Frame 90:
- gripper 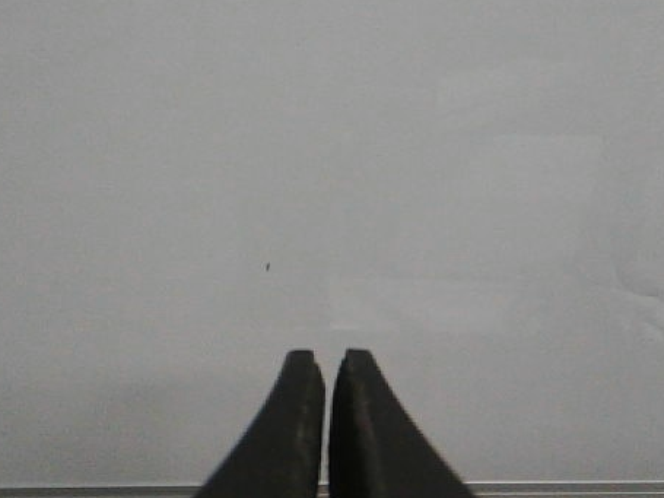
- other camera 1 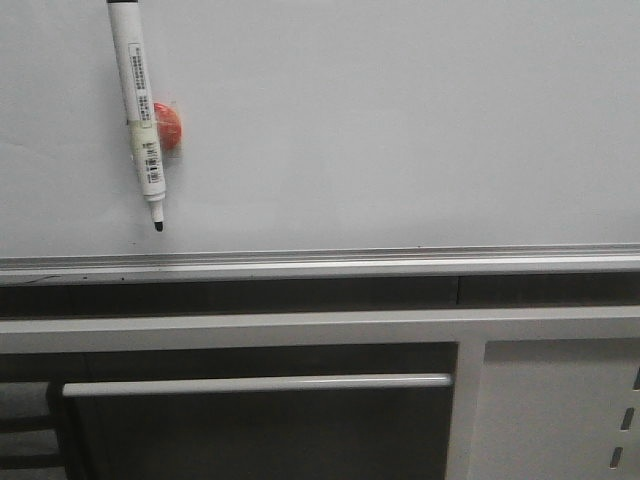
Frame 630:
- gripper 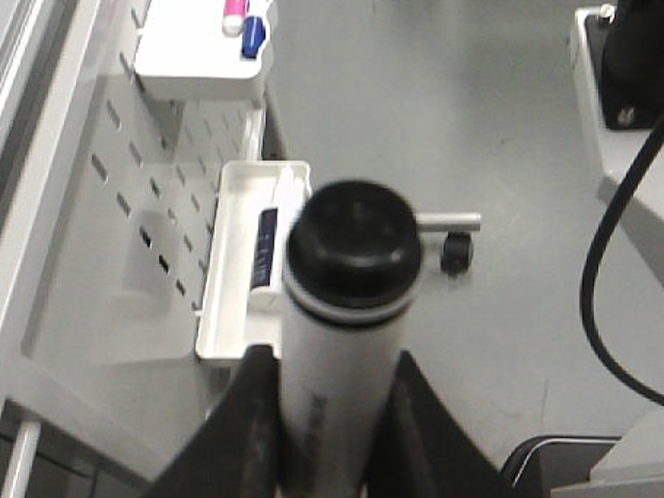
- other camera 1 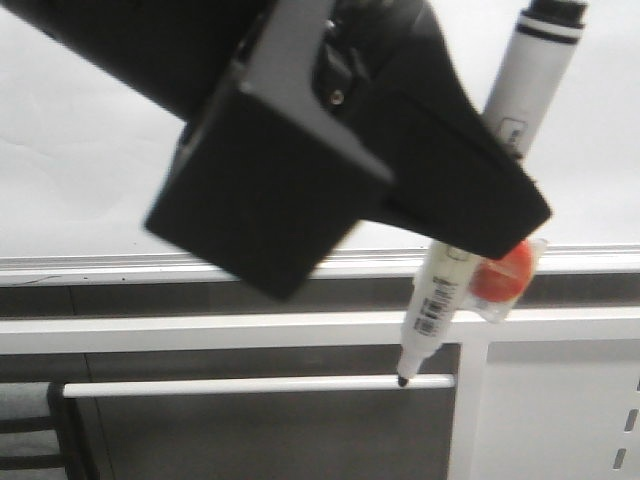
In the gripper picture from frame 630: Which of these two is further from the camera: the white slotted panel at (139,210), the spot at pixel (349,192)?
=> white slotted panel at (139,210)
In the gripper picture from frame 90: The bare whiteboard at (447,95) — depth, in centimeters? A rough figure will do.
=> 23
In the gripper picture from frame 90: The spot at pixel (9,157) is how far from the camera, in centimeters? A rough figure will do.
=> 23
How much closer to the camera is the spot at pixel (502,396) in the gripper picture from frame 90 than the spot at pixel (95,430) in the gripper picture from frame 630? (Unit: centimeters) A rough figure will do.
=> 12
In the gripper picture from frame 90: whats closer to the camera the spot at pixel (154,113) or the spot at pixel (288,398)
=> spot at pixel (288,398)
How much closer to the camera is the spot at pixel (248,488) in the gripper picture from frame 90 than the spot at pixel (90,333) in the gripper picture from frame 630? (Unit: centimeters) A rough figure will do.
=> 32
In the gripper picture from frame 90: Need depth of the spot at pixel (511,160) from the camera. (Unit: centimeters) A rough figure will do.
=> 24
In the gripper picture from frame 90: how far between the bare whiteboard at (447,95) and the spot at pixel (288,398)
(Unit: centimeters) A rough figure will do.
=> 15
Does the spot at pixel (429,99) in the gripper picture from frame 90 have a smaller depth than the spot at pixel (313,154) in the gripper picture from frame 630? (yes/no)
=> Yes.
